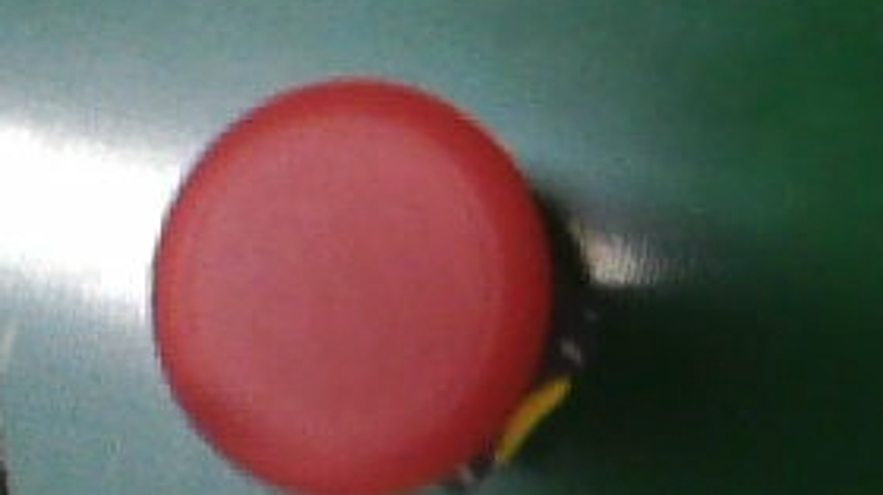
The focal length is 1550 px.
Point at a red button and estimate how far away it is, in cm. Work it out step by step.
Location: (354, 269)
Opposite edges: (156, 290), (550, 290)
Apparent span = 550 - 156 = 394 px
Real span ≈ 3.4 cm
Distance from the camera = focal length · real span / apparent span = 1550 · 3.4 / 394 = 13.4 cm
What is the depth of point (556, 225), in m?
0.215
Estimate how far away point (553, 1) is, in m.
0.221
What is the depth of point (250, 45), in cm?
22.2
